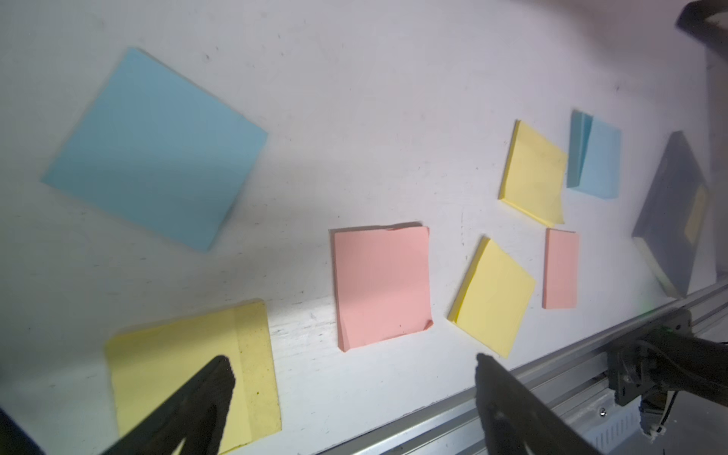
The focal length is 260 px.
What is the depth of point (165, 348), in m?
0.142
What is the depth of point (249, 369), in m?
0.155
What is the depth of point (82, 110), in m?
0.129
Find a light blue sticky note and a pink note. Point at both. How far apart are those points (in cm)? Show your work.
Light blue sticky note: at (160, 150), depth: about 14.1 cm
Pink note: at (380, 258), depth: about 18.8 cm
Difference in the image plane: about 14.0 cm
Depth difference = 18.8 - 14.1 = 4.7 cm
Straight-line distance = sqrt(difference in the image plane^2 + depth difference^2) = sqrt(14.0^2 + 4.7^2) = 14.8 cm
